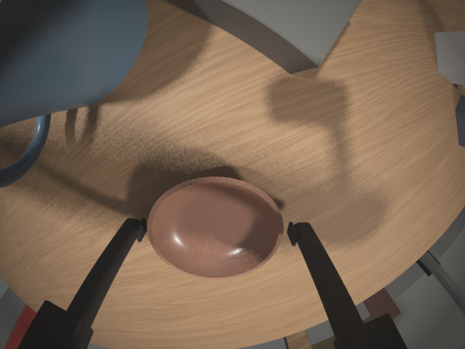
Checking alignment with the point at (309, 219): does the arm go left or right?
Pretty sure it's right.

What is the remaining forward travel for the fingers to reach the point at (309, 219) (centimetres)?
Approx. 1.6 centimetres.

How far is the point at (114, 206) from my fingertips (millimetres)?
Estimated at 76 millimetres.

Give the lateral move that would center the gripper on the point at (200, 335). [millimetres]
Maybe 40 millimetres left.

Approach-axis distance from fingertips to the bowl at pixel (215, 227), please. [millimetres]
Close to 7 millimetres.

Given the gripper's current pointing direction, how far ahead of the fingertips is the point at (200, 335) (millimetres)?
15 millimetres.

